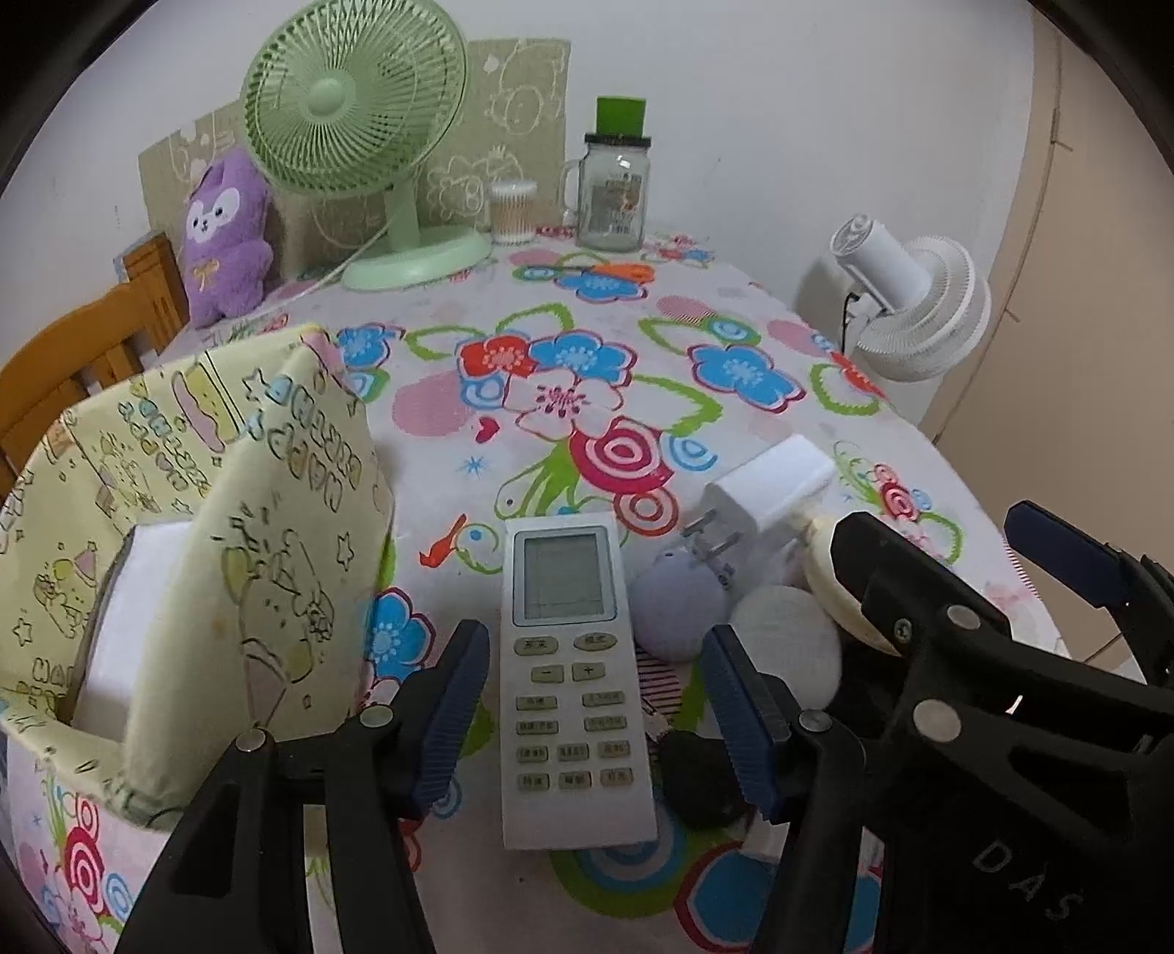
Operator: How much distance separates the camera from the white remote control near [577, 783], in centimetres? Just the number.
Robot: 11.1
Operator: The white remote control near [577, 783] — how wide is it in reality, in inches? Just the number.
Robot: 1.7
